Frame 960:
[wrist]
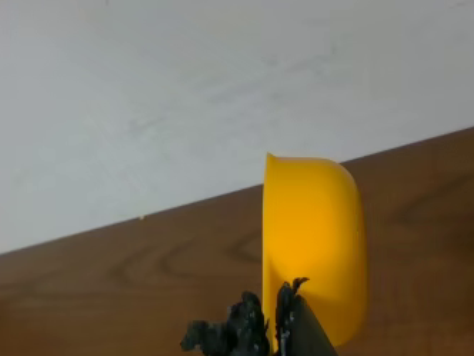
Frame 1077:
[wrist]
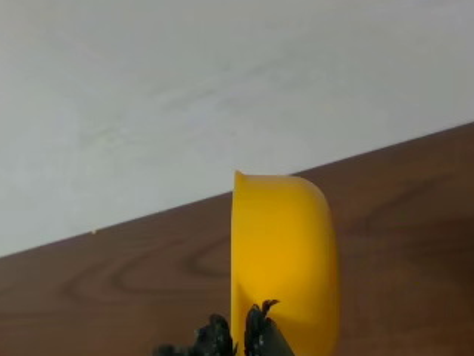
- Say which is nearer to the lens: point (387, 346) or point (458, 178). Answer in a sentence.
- Measured from the camera, the closer of point (387, 346) and point (458, 178) is point (387, 346).
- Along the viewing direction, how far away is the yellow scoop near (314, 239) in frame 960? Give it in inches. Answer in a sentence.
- The image puts the yellow scoop near (314, 239) in frame 960 at a depth of 4.3 inches.
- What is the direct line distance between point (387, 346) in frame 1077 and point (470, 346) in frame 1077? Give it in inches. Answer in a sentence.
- Point (387, 346) in frame 1077 and point (470, 346) in frame 1077 sit about 2.3 inches from each other.
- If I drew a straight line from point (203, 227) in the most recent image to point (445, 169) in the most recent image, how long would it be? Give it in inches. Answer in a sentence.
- Point (203, 227) in the most recent image and point (445, 169) in the most recent image sit about 10.8 inches from each other.
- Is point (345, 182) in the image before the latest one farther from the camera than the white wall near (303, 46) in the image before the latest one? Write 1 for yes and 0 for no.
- 0
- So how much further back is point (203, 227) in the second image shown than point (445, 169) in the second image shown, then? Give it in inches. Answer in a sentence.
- From the camera, point (203, 227) in the second image shown is more distant than point (445, 169) in the second image shown by 4.3 inches.
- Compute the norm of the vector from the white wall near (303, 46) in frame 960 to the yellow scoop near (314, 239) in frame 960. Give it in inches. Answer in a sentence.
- The actual distance between the white wall near (303, 46) in frame 960 and the yellow scoop near (314, 239) in frame 960 is close to 15.6 inches.
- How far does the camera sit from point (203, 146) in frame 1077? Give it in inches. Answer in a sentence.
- The range from the camera to point (203, 146) in frame 1077 is 22.2 inches.
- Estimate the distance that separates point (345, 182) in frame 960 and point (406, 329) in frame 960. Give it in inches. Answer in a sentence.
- The Euclidean distance from point (345, 182) in frame 960 to point (406, 329) in frame 960 measures 12.0 inches.
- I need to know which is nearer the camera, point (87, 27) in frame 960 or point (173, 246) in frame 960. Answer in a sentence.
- Between point (87, 27) in frame 960 and point (173, 246) in frame 960, the one more in the foreground is point (87, 27) in frame 960.
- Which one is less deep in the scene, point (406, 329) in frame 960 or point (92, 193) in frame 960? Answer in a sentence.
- Point (406, 329) in frame 960 and point (92, 193) in frame 960 differ in depth, and the closer of them is point (406, 329) in frame 960.
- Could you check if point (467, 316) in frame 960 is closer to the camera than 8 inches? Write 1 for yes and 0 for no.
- 0
